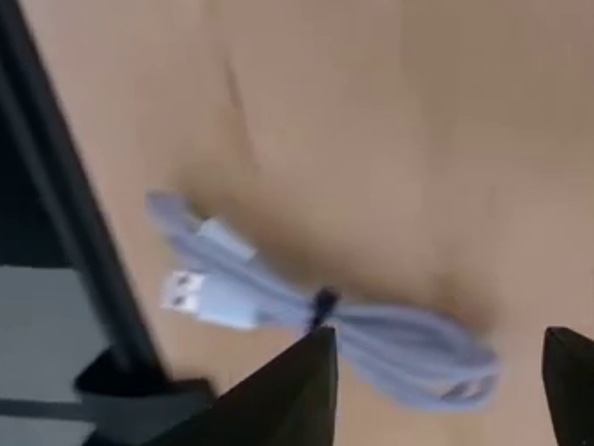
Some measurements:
Out of the spot at <573, 434> and the spot at <400, 115>, the one further from the camera is the spot at <400, 115>.
The depth of the spot at <494, 277> is 16.2cm.
In this image, the depth of the spot at <464, 237> is roughly 15.9cm.
The spot at <203, 161> has a depth from the camera of 17.8cm.
